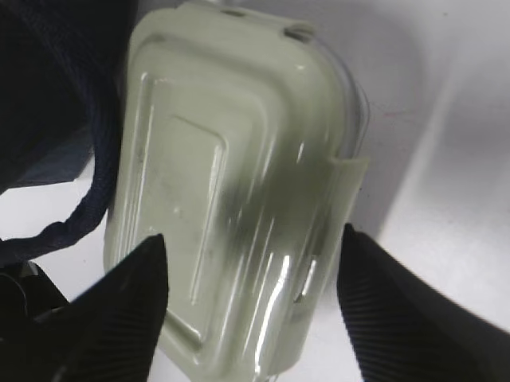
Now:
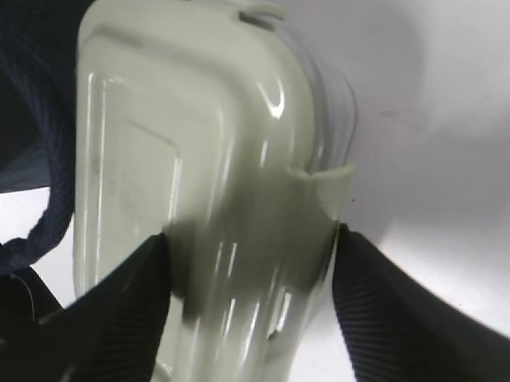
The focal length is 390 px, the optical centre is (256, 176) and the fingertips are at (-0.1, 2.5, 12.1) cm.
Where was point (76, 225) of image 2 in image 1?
[115, 210]
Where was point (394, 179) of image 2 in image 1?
[397, 170]
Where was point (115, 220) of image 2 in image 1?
[156, 203]
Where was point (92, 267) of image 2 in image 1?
[127, 248]
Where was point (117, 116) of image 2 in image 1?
[165, 112]
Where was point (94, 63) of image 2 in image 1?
[146, 66]
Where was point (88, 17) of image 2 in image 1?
[141, 26]
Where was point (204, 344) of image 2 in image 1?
[239, 303]
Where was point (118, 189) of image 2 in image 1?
[160, 176]
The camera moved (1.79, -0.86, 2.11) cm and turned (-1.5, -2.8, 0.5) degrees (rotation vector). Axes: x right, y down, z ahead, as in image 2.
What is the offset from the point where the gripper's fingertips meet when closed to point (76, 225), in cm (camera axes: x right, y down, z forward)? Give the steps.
In image 1: (115, 210)
Lens distortion: small
Corrected for the turn = (115, 210) rotated by (1.5, 2.8, -0.5) degrees = (137, 200)
Disparity in x = 137 - 76 = 61 px
Pixels from centre = 137 - 256 = -119 px
Depth = (focal length * move right - pixels from centre * move ahead) / disparity = (390 * 1.79 - (-119) * 2.11) / 61 = (698.1 - (-251.09)) / 61 = 949.19 / 61 = 15.6 cm
Right of the camera = (x - centre x) * depth / focal length = (76 - 256) * 15.6 / 390 = -7.2 cm
Down from the camera = (y - centre y) * depth / focal length = (225 - 176) * 15.6 / 390 = 2.0 cm
Offset = (right, down, depth) - fingertips = (-7.2, 2.0, 15.6) - (-0.1, 2.5, 12.1) = (-7.1, -0.5, 3.5) cm
Between the fingers? no
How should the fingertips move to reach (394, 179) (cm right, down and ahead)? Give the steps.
In image 1: (397, 170)
Lens distortion: small
Corrected for the turn = (397, 170) rotated by (1.5, 2.8, -0.5) degrees = (419, 158)
Disparity in x = 419 - 394 = 25 px
Pixels from centre = 419 - 256 = 163 px
Depth = (focal length * move right - pixels from centre * move ahead) / disparity = (390 * 1.79 - 163 * 2.11) / 25 = (698.1 - 343.93) / 25 = 354.17 / 25 = 14.2 cm
Right of the camera = (x - centre x) * depth / focal length = (394 - 256) * 14.2 / 390 = 5.0 cm
Down from the camera = (y - centre y) * depth / focal length = (179 - 176) * 14.2 / 390 = 0.1 cm
Offset = (right, down, depth) - fingertips = (5.0, 0.1, 14.2) - (-0.1, 2.5, 12.1) = (5.1, -2.4, 2.1) cm
Between the fingers? no
